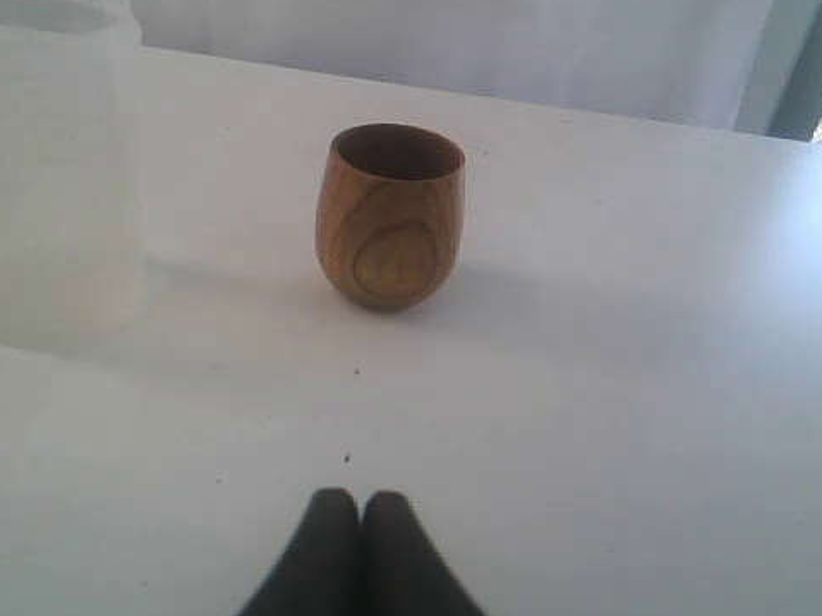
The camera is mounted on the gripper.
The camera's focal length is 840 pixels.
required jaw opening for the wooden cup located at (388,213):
7.1 cm
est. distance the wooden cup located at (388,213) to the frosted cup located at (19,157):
15.7 cm
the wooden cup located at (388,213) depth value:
38.8 cm
